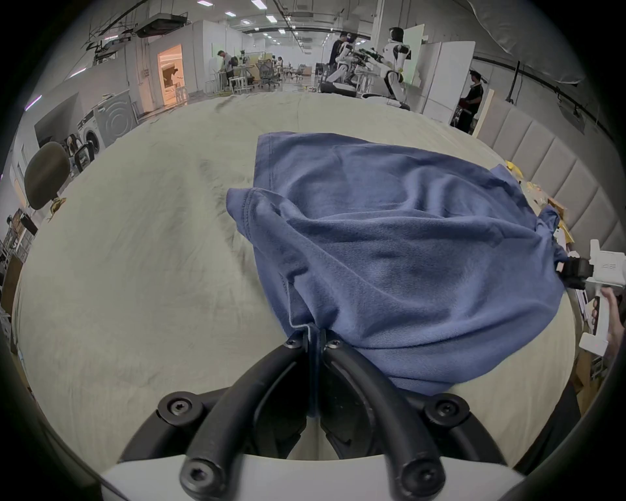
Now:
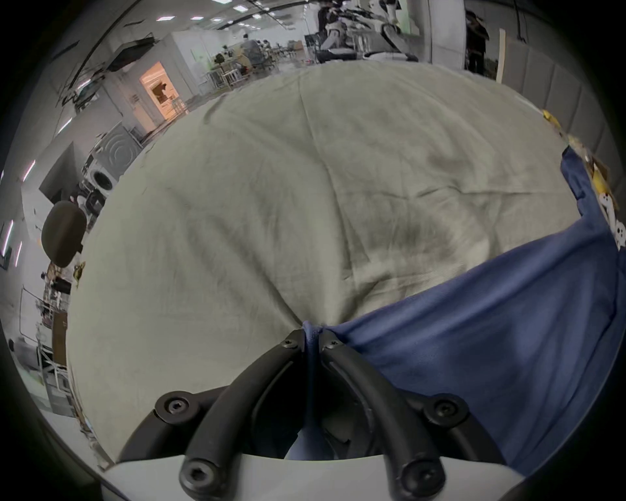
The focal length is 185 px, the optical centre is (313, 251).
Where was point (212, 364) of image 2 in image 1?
[193, 235]
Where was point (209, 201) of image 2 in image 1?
[217, 155]
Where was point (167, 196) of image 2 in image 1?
[177, 150]
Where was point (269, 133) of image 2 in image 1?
[268, 129]
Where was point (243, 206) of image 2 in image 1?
[243, 160]
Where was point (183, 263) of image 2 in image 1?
[188, 183]
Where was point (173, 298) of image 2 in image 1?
[171, 201]
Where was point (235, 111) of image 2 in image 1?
[243, 111]
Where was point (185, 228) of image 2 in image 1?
[193, 167]
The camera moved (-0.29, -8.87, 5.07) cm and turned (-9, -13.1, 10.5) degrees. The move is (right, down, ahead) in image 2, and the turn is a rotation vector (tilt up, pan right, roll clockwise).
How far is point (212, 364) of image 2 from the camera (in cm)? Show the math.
In image 1: (193, 235)
Lens distortion: too large to triangulate
Estimated depth ≈ 9.1 cm
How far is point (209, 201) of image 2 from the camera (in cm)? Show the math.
In image 1: (217, 155)
Lens distortion: too large to triangulate
Estimated depth ≈ 15.7 cm
